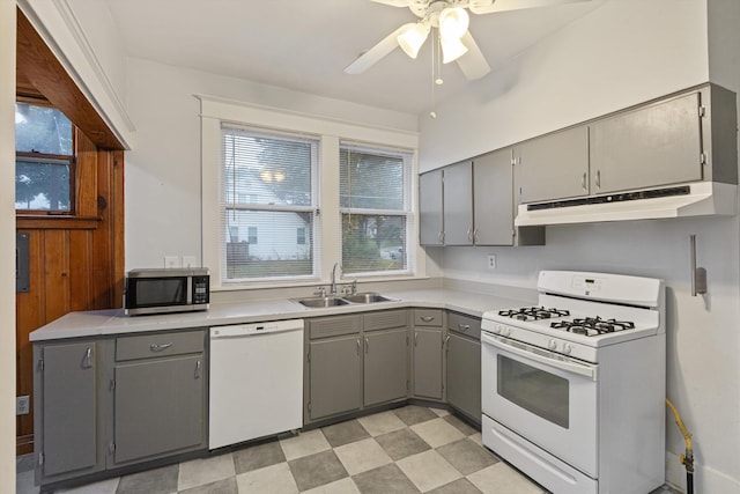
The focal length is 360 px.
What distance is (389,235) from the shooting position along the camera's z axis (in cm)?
377

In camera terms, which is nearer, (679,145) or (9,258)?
(9,258)

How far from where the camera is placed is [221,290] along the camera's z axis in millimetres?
2893

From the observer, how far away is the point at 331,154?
3.35 metres

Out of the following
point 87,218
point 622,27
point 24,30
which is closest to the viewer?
point 24,30

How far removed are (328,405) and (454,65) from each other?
2.78 m

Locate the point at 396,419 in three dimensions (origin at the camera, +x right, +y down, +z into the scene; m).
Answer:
(0.20, 1.35, 2.80)

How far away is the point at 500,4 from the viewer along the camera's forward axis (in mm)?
1601

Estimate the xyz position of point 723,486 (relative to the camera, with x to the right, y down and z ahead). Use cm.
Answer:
(175, 118, 176)

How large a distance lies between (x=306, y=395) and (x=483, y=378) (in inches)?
49.0

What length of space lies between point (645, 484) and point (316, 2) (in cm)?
318

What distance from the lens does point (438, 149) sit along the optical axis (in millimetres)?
3537

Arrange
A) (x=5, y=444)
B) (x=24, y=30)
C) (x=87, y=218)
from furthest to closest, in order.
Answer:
(x=87, y=218)
(x=24, y=30)
(x=5, y=444)

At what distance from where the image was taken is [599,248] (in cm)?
232

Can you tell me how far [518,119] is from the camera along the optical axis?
2693 millimetres

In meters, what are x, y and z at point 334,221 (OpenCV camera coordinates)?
(-0.33, -0.24, 3.38)

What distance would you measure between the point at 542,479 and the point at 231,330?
2014 mm

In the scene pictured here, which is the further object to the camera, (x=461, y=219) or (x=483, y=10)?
(x=461, y=219)

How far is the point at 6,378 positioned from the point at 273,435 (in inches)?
83.5

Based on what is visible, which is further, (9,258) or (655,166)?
(655,166)

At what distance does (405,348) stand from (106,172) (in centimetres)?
262

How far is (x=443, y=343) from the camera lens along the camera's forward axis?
2.89m

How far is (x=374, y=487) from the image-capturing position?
203 cm
